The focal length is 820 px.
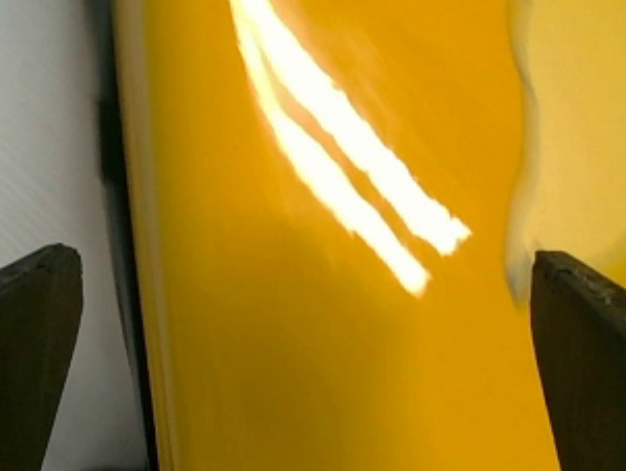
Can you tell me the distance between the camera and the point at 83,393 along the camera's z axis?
425mm

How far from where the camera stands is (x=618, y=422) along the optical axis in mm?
103

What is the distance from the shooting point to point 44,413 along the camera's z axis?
0.13 metres

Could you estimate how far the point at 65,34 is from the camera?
0.41m

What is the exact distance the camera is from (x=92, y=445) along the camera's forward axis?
0.43m

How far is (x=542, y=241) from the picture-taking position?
0.712 ft

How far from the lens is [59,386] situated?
0.468 ft

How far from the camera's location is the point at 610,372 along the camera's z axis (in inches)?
4.17
